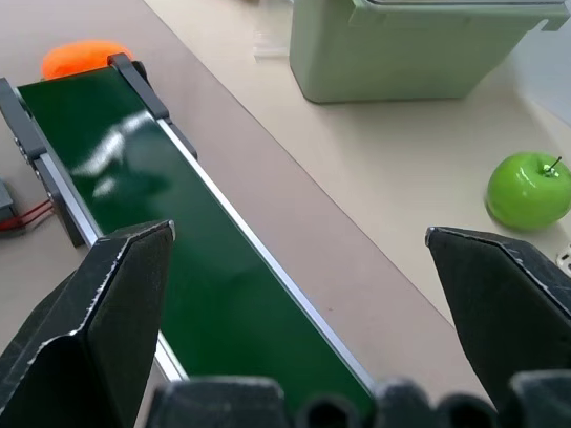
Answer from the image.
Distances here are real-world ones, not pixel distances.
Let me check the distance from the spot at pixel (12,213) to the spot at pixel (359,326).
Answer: approx. 10.5 inches
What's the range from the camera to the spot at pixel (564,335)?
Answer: approx. 2.4 inches
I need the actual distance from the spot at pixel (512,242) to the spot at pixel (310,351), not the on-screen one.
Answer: approx. 6.6 inches
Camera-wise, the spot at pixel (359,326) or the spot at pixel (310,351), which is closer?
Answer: the spot at pixel (310,351)
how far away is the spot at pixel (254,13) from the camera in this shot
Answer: approx. 22.3 inches
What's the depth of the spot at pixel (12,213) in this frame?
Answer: approx. 11.4 inches
